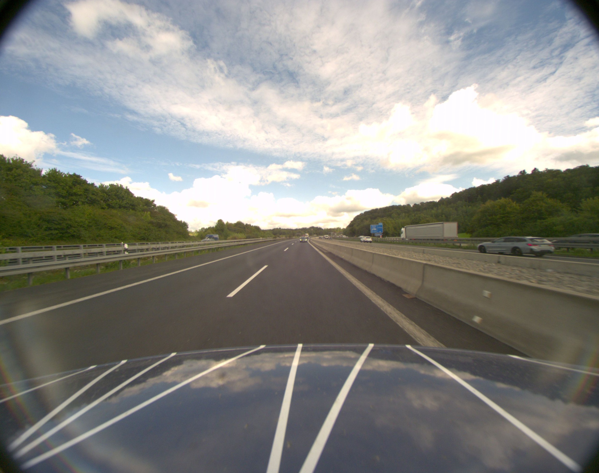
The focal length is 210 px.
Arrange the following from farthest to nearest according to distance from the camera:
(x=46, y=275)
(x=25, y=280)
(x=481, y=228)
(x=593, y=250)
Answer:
(x=481, y=228) → (x=593, y=250) → (x=46, y=275) → (x=25, y=280)

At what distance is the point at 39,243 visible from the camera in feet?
81.9

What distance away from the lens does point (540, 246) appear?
14018mm

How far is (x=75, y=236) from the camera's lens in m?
29.4

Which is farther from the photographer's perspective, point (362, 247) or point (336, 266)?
point (362, 247)

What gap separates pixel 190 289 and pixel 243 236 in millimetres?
30200

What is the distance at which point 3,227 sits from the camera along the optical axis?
22.7 metres

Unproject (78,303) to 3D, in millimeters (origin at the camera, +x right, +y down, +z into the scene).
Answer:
(-6078, 1763, 5760)

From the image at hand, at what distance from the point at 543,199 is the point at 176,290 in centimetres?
5338

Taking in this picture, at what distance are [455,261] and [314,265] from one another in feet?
21.1

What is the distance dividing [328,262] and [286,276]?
16.4ft

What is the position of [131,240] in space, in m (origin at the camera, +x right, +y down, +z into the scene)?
(-30.88, 0.22, 38.44)

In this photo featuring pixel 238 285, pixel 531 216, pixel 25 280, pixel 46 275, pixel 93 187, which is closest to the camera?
pixel 238 285

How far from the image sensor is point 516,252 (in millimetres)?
15446

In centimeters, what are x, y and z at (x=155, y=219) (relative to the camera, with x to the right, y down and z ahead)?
(-3119, -408, 4517)

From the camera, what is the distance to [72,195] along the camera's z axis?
36725 millimetres

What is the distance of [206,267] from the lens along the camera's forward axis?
11865 mm

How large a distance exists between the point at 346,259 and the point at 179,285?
29.3ft

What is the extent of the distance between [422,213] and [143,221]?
8593cm

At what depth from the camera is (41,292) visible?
6923 mm

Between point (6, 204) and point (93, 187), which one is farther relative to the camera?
point (93, 187)

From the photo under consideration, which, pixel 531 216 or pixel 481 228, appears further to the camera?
pixel 481 228

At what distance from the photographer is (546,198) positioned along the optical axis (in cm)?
3482
